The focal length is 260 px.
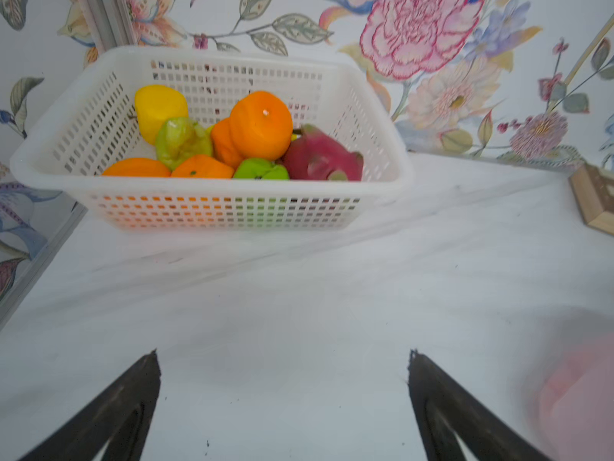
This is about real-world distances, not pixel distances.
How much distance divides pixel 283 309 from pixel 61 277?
22.2cm

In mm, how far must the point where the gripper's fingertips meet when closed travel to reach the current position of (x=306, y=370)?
152

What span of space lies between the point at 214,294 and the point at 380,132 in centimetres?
24.3

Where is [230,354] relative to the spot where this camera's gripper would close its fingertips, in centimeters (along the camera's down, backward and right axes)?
(5.5, -13.1, -6.1)

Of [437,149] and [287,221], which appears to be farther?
[437,149]

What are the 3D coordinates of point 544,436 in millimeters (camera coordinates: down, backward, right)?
(160, -236, 196)

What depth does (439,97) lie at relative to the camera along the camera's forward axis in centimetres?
45.4

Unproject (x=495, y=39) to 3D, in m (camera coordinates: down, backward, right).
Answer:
(-0.262, -0.397, 0.275)

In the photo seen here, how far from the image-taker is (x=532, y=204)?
428 millimetres

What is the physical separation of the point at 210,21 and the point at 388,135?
1.031 ft

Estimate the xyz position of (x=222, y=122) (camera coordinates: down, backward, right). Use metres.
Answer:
(-0.131, -0.324, -0.111)

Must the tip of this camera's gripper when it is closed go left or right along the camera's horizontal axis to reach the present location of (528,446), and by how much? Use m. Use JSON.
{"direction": "right", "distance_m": 0.058}

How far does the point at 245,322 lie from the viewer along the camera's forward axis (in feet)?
0.808

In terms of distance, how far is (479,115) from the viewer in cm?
47.7

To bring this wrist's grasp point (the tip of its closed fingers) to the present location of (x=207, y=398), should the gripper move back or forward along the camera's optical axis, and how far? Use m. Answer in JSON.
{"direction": "forward", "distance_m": 0.109}

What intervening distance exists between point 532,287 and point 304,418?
0.303 meters

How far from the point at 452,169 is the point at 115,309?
0.504 meters

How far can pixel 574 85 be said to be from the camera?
447 millimetres

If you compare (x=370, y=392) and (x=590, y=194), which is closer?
(x=370, y=392)

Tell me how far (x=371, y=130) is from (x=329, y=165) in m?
0.085

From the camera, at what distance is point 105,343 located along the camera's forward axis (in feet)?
0.698

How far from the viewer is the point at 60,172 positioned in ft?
0.694

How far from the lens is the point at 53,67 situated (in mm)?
286

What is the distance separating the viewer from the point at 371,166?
0.302 m

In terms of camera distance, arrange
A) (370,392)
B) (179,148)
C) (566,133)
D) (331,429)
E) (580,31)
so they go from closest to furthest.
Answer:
(331,429) → (370,392) → (179,148) → (580,31) → (566,133)

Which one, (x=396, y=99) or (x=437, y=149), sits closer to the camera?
(x=396, y=99)

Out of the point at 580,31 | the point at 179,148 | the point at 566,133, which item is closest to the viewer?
the point at 179,148
